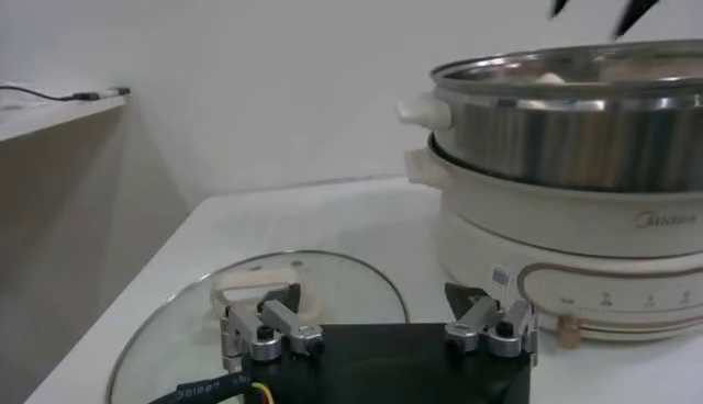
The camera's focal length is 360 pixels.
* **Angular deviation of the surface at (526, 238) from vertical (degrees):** 5
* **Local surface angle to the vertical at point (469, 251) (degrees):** 2
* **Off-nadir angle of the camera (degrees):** 65
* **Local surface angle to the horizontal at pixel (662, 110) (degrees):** 83
